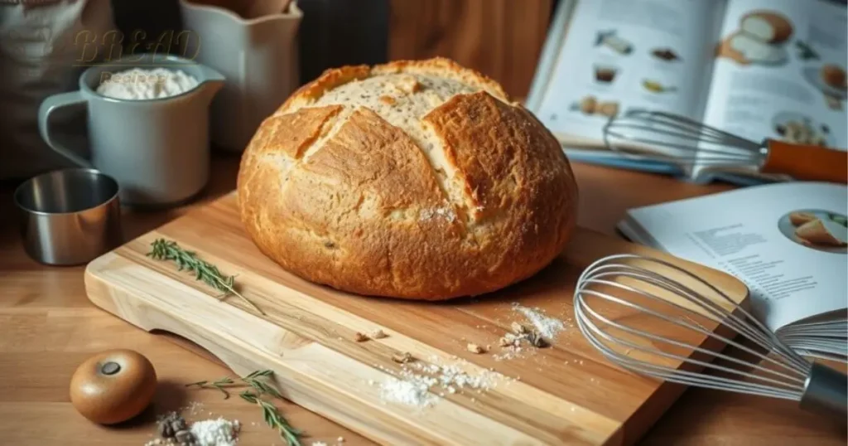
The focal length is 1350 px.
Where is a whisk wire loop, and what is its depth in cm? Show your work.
Location: (681, 313)
Edges: (577, 283), (807, 381)
Size in pixels = √((807 − 577)² + (381 − 283)²) = 250 px
True size ≈ 15.4 cm
Depth = focal length × true size ÷ size in pixels = 1350 × 15.4 ÷ 250 = 83.2 cm
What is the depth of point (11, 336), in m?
0.854
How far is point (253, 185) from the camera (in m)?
0.885
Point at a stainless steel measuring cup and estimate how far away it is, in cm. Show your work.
Location: (69, 215)
Edges: (21, 222), (119, 208)
Size in pixels = √((119 − 21)² + (222 − 208)²) = 99 px
True size ≈ 6.8 cm
Depth = focal length × true size ÷ size in pixels = 1350 × 6.8 ÷ 99 = 92.7 cm
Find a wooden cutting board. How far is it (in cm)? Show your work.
Location: (421, 331)
Edges: (85, 279), (676, 397)
Size in pixels = √((676 − 85)² + (397 − 279)²) = 603 px
True size ≈ 36.5 cm
Depth = focal length × true size ÷ size in pixels = 1350 × 36.5 ÷ 603 = 81.7 cm
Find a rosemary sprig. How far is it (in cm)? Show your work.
Location: (198, 269)
Edges: (152, 241), (265, 312)
Size in pixels = √((265 − 152)² + (312 − 241)²) = 133 px
True size ≈ 8.7 cm
Depth = focal length × true size ÷ size in pixels = 1350 × 8.7 ÷ 133 = 88.3 cm
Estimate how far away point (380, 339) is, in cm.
81.9
